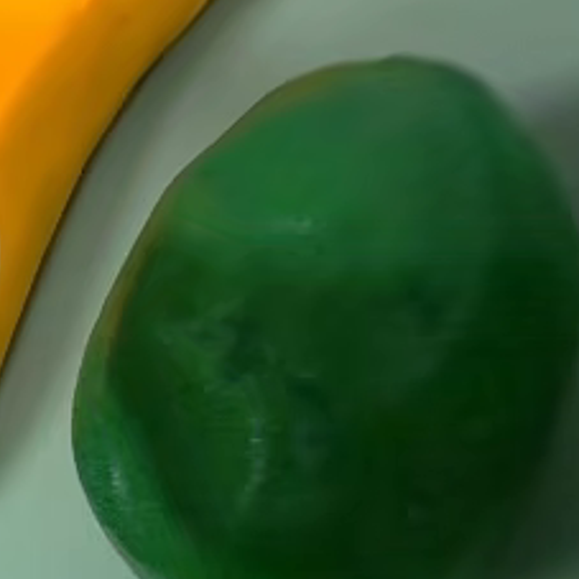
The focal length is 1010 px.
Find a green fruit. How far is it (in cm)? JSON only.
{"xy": [332, 350], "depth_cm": 9.9}
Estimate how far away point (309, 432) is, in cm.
9.8
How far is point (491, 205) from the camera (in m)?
0.104
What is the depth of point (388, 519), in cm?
9.7
